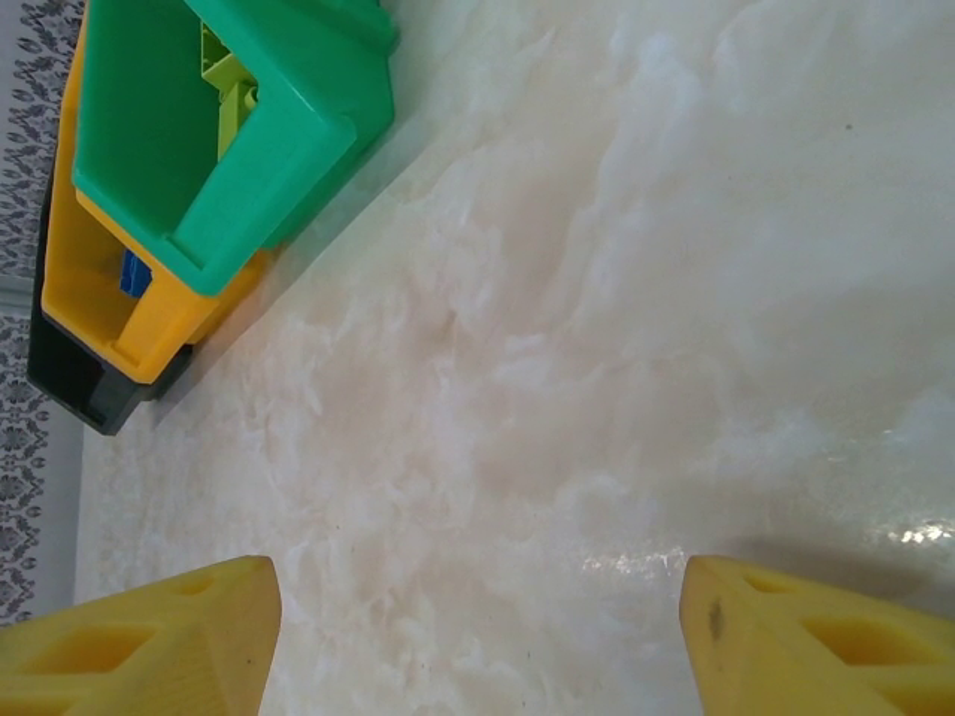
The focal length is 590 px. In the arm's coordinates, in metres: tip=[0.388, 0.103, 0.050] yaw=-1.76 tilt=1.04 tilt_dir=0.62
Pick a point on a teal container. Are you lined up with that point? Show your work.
Teal container: pixel (197, 212)
Where the gripper would land if lowered straight down: (628, 562)
Gap right in the image: about -0.149 m
Gap up in the image: about 0.115 m
Image right, in the arm's axes = (cos(yaw), sin(yaw)) = (cos(-1.76), sin(-1.76)) = (-0.188, -0.982)
Image up, in the arm's axes = (-sin(yaw), cos(yaw)) = (0.982, -0.188)
Move = gap right * image right + gap up * image up = -0.149 * (-0.188, -0.982) + 0.115 * (0.982, -0.188) = (0.141, 0.125) m
New position = tip + move = (0.388, 0.103) + (0.141, 0.125) = (0.529, 0.228) m
Length of the move = sqrt(0.141^2 + 0.125^2) = 0.188 m
Lined up (within 0.02 m)? 0.188 >= 0.02, so no
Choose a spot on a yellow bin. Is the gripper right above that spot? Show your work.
Yellow bin: pixel (138, 334)
Where the gripper would land if lowered straight down: (628, 562)
Gap right in the image: about -0.265 m
Gap up in the image: about 0.090 m
Image right, in the arm's axes = (cos(yaw), sin(yaw)) = (cos(-1.76), sin(-1.76)) = (-0.188, -0.982)
Image up, in the arm's axes = (-sin(yaw), cos(yaw)) = (0.982, -0.188)
Move = gap right * image right + gap up * image up = -0.265 * (-0.188, -0.982) + 0.090 * (0.982, -0.188) = (0.138, 0.243) m
New position = tip + move = (0.388, 0.103) + (0.138, 0.243) = (0.526, 0.346) m
Length of the move = sqrt(0.138^2 + 0.243^2) = 0.279 m
Lined up (within 0.02 m)? 0.279 >= 0.02, so no
